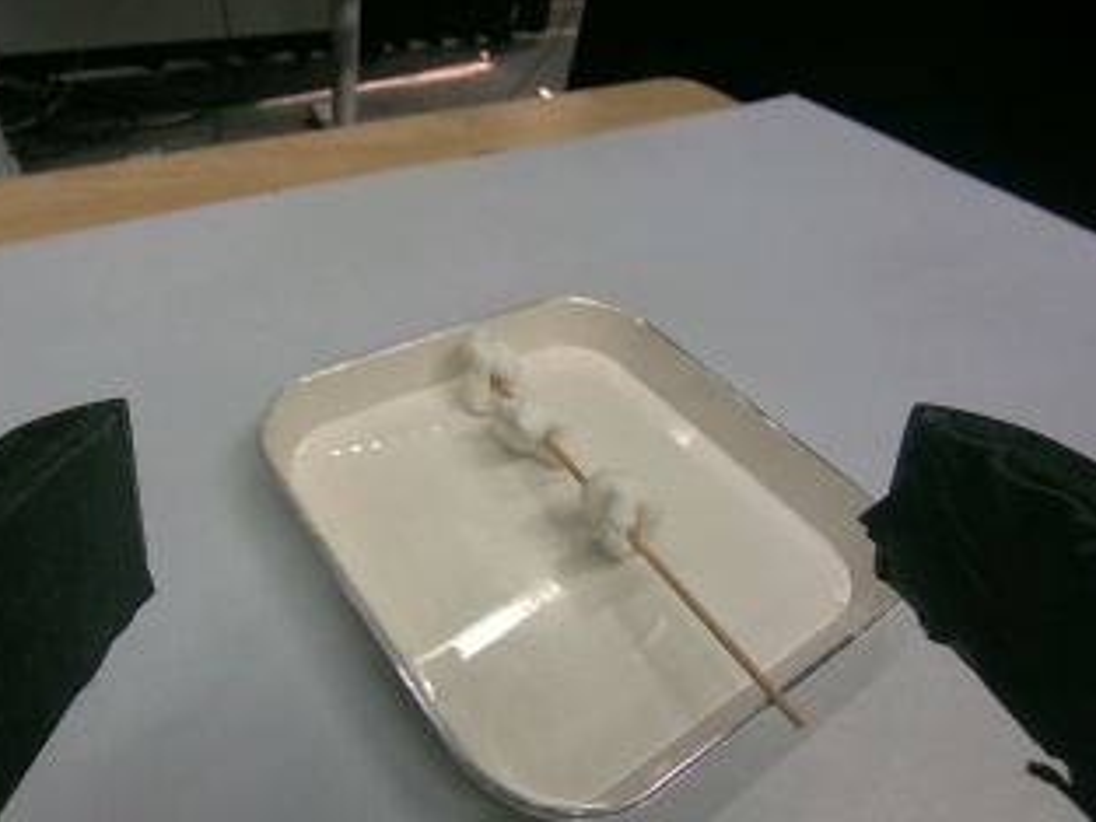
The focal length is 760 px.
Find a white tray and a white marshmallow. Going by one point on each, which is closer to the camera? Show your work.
White tray: at (579, 690), depth ≈ 19.0 cm
White marshmallow: at (621, 508), depth ≈ 21.1 cm
Comparison: 19.0 < 21.1
Answer: white tray
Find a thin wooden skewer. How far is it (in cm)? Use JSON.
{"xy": [495, 383], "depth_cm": 27.1}
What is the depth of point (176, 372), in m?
0.262
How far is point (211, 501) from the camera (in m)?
0.223
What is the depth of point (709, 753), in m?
0.165
